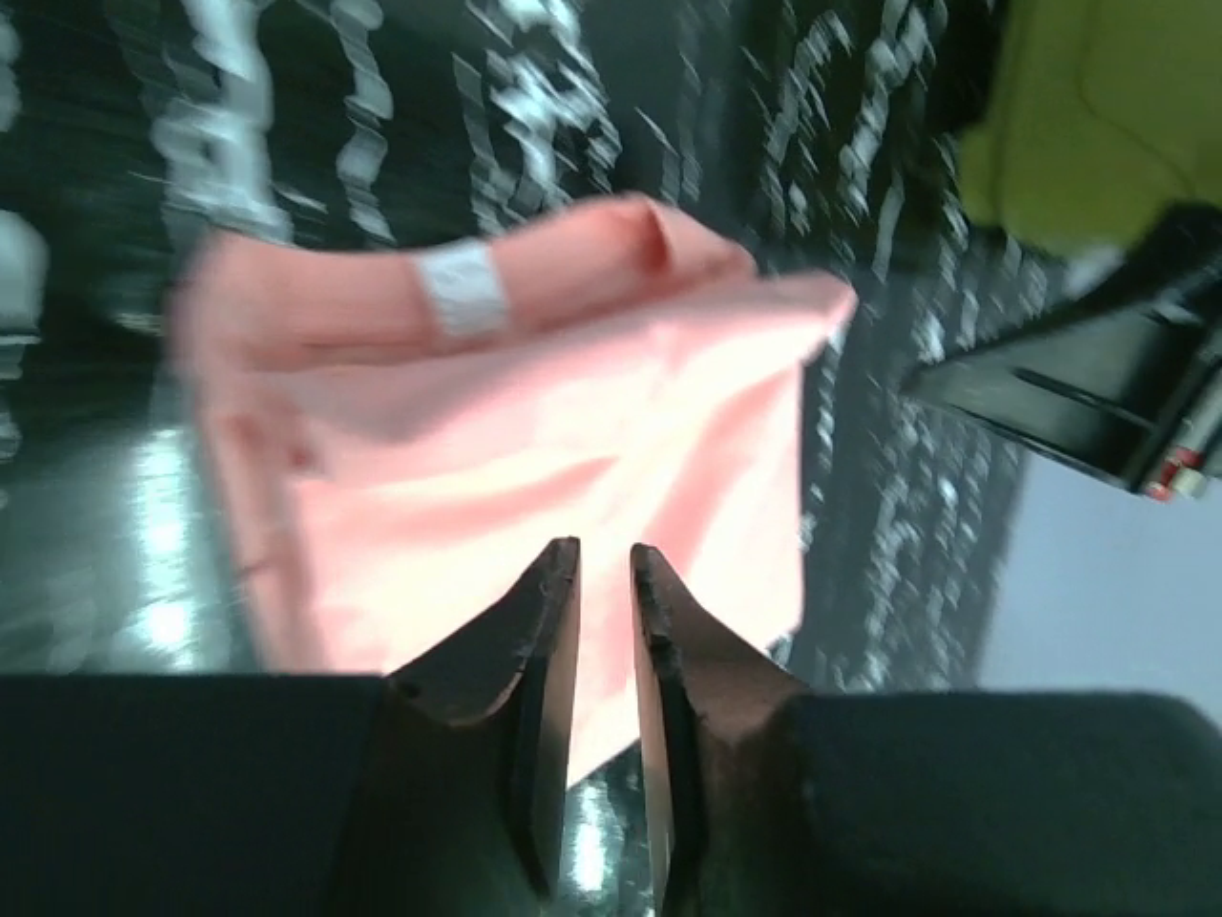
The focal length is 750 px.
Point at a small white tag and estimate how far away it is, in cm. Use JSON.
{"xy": [461, 276], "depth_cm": 23.9}
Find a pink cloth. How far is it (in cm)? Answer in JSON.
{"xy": [417, 415], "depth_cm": 19.6}
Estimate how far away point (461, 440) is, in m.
0.202
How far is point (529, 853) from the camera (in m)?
0.070
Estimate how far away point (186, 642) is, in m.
0.221
